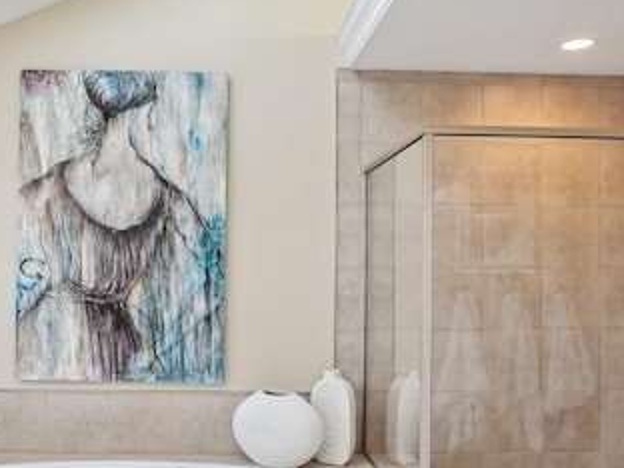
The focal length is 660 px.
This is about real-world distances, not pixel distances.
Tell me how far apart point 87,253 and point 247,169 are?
2.46 ft

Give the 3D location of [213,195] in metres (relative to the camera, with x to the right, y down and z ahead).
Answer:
(-0.42, -0.16, 2.74)

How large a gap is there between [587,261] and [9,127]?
7.59 feet

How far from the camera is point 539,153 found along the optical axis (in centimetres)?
244

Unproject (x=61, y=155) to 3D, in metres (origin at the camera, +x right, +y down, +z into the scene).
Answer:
(-1.04, -0.32, 2.68)

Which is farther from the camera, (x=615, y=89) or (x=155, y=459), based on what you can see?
(x=615, y=89)

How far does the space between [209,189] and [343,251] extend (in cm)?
62

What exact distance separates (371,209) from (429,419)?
0.94 m

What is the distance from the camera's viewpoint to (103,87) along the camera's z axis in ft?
8.91

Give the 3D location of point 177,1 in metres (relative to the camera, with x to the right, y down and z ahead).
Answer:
(-0.57, -0.96, 2.81)

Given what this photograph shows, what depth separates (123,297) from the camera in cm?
266

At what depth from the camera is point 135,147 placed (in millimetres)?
2712

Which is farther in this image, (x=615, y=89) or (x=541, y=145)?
(x=615, y=89)

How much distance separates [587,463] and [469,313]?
716 mm

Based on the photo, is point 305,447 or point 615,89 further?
point 615,89

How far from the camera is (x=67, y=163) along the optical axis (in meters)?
2.68

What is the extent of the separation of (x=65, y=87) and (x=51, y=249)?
667 mm

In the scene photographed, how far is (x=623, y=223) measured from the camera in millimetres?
2381

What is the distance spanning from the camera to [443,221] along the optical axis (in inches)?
91.1

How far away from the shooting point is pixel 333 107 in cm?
288

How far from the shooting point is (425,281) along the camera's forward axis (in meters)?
2.20
